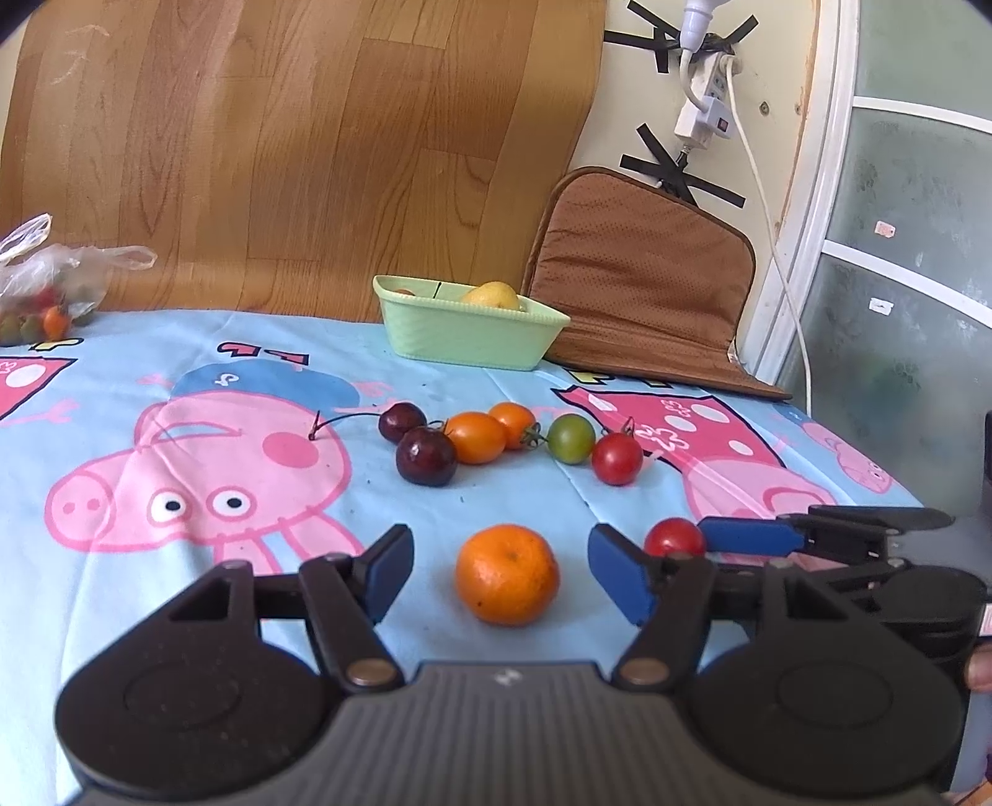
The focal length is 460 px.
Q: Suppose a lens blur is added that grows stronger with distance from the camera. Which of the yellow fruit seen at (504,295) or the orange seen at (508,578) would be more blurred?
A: the yellow fruit
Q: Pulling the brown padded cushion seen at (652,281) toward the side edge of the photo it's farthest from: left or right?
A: left
